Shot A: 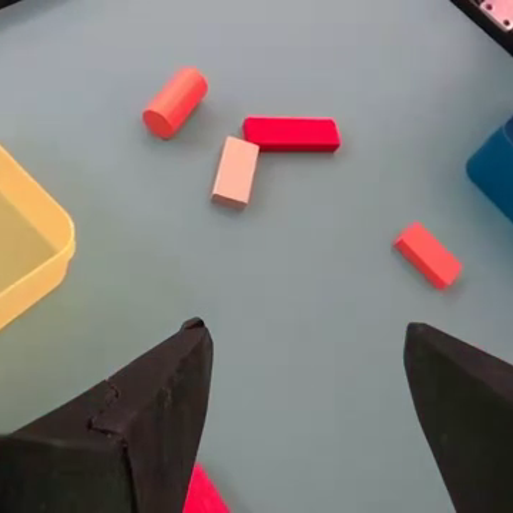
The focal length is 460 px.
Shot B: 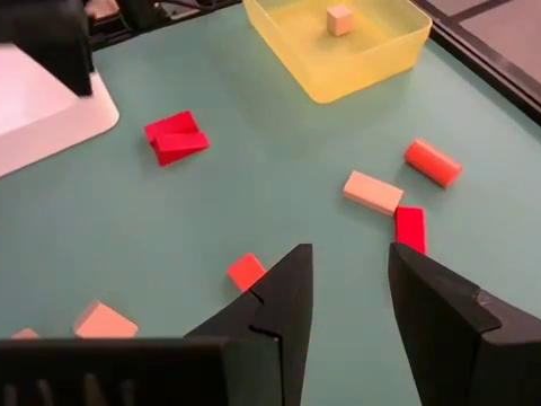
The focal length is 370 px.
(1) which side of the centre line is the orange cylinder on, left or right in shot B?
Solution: right
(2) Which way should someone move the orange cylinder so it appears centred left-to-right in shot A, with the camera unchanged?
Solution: right
